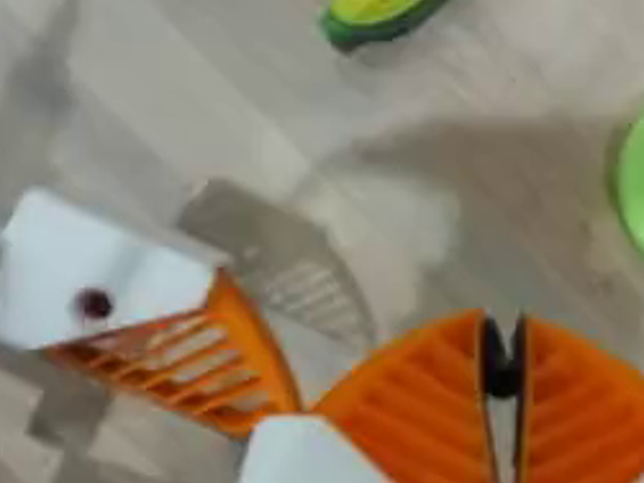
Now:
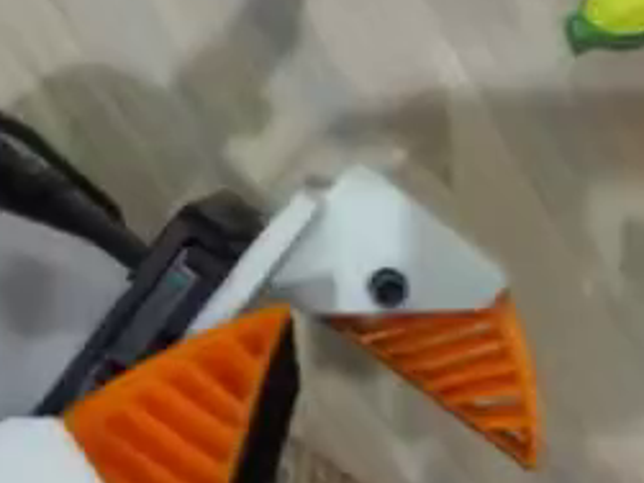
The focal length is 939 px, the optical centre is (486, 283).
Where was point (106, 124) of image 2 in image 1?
out of view
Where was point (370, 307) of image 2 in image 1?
[78, 331]
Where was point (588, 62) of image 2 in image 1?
[363, 58]
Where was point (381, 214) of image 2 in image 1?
[63, 235]
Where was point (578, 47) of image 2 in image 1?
[345, 46]
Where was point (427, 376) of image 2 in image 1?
[166, 390]
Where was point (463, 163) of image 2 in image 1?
[263, 184]
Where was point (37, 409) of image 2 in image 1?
out of view
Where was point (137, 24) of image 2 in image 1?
out of view
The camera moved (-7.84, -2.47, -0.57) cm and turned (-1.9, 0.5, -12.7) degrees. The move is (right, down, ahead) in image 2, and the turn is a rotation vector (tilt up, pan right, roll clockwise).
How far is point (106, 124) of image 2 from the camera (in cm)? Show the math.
Same point in image 1: out of view, so can't triangulate
Estimated depth ~ 41.3 cm
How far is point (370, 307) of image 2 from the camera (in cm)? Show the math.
Same point in image 1: (78, 331)
Lens distortion: small
With the camera's turn undone = (78, 331) rotated by (1.9, -0.5, 12.7) degrees = (71, 208)
Parallax in x = 71 - 370 = -299 px
Pixels from centre = 71 - 486 = -415 px
Depth = (focal length * move right - pixels from centre * move ahead) / parallax = (939 * (-7.84) - (-415) * (-0.57)) / (-299) = (-7361.76 - 236.55) / (-299) = -7598.31 / (-299) = 25.4 cm
